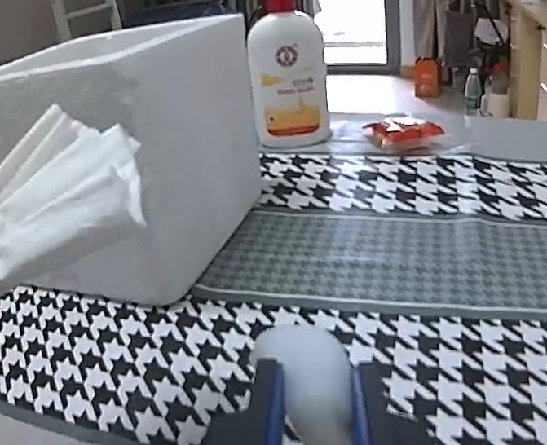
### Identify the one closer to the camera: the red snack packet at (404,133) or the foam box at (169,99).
The foam box

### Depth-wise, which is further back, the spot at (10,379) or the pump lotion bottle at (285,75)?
The pump lotion bottle at (285,75)

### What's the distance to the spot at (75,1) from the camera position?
3191 mm

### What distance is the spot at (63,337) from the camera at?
305 mm

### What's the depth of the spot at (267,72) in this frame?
498 mm

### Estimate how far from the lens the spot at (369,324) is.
283 mm

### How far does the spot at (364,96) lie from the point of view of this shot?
3277 mm

